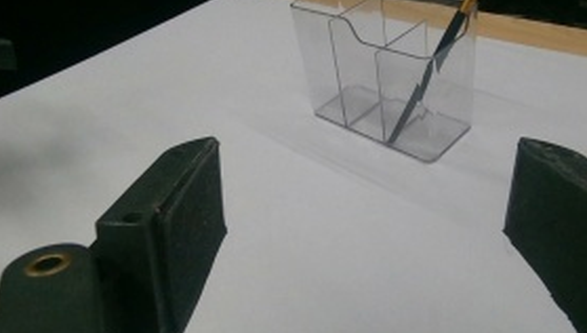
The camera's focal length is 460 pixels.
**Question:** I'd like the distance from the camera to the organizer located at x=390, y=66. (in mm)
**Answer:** 301 mm

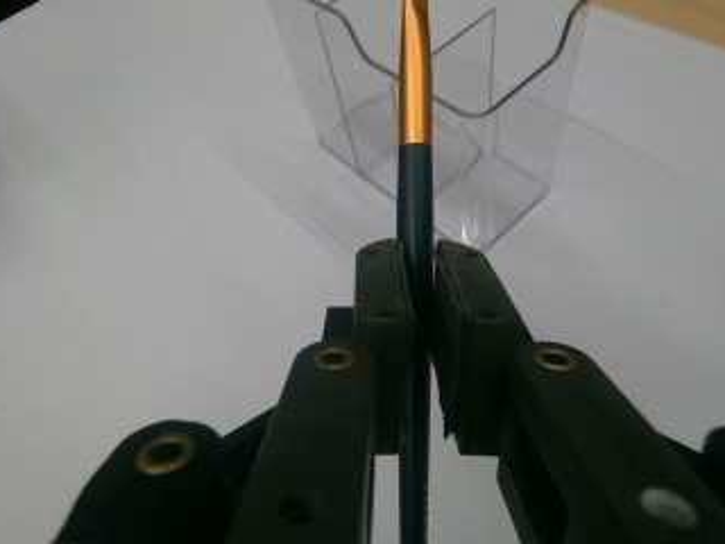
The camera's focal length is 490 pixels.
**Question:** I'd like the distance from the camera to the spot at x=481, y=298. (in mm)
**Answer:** 73 mm

